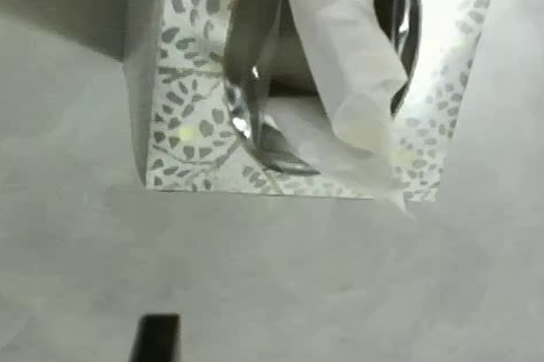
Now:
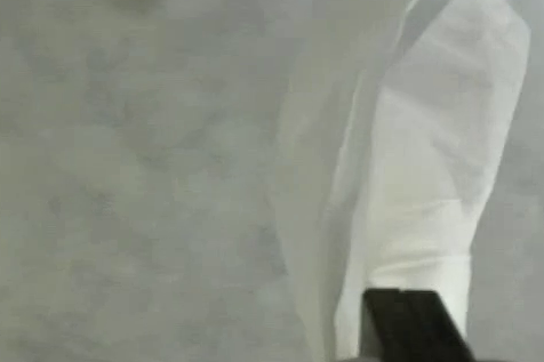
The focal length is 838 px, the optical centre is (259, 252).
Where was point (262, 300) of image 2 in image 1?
out of view
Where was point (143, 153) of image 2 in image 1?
out of view
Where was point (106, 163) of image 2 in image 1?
out of view
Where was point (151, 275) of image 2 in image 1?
out of view
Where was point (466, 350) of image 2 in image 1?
on the gripper
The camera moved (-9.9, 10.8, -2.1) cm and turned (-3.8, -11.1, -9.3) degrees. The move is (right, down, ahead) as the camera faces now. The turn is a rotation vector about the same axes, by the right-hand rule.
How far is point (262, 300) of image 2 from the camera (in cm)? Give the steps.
In image 1: out of view, so can't triangulate
Depth by eye ~ 63.7 cm
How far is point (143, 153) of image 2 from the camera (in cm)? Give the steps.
In image 1: out of view, so can't triangulate
Depth by eye ~ 57.1 cm
